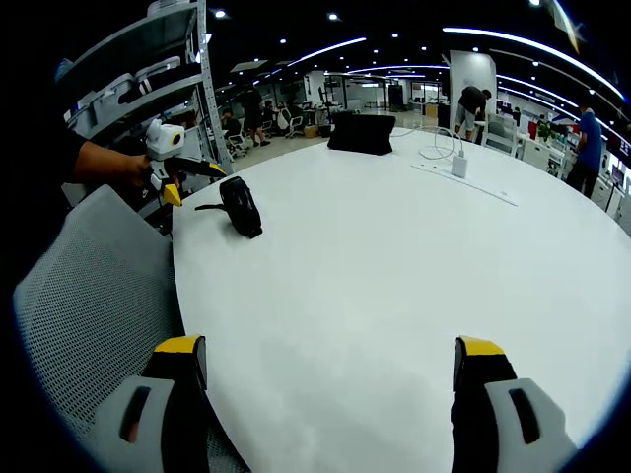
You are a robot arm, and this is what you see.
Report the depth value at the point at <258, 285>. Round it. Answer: 24cm.
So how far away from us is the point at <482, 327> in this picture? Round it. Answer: 15cm.
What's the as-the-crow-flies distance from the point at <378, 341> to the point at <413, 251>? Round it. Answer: 13cm.
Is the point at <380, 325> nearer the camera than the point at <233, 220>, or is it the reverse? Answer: The point at <380, 325>.
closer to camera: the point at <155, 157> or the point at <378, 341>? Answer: The point at <378, 341>.
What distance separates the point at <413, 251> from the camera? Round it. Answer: 26cm.
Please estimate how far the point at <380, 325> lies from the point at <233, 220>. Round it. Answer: 28cm.
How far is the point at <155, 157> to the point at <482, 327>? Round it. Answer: 56cm.
